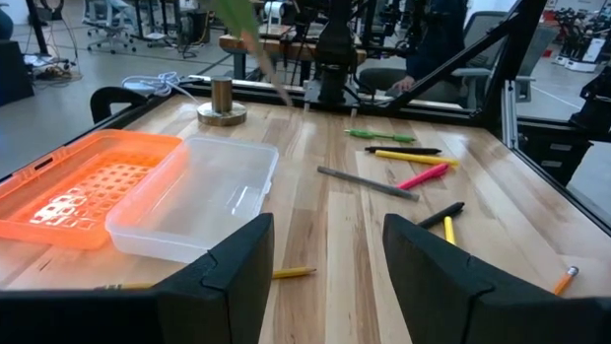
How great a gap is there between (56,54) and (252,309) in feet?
15.985

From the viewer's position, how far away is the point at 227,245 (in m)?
0.079

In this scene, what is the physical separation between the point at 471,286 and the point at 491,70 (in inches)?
32.77

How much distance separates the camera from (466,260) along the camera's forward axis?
0.234 feet

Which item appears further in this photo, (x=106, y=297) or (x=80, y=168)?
(x=80, y=168)

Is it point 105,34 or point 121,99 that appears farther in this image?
point 105,34

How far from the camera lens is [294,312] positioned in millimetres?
265

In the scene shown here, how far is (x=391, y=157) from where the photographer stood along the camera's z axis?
547mm

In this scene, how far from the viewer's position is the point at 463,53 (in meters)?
0.666

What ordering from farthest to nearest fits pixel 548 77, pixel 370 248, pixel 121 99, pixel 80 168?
pixel 548 77 > pixel 121 99 > pixel 80 168 > pixel 370 248

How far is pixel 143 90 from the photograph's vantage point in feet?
2.097

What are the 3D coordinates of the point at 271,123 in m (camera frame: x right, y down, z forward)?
(-0.068, -0.096, 0.640)

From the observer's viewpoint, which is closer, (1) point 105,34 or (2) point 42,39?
(2) point 42,39

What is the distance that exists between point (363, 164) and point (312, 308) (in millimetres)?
293

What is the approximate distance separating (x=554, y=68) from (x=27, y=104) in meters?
6.371

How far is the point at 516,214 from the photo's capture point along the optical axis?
42.7 centimetres

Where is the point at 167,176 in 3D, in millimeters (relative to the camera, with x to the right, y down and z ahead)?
(-171, 6, 392)

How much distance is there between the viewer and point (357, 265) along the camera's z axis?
1.048 feet

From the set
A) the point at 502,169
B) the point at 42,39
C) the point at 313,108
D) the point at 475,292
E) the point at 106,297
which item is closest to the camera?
the point at 106,297

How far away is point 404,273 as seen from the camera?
88 mm

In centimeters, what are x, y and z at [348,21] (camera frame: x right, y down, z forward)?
(8.7, -30.7, 65.2)

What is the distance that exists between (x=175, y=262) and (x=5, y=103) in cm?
365.2

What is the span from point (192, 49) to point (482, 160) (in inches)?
196.22
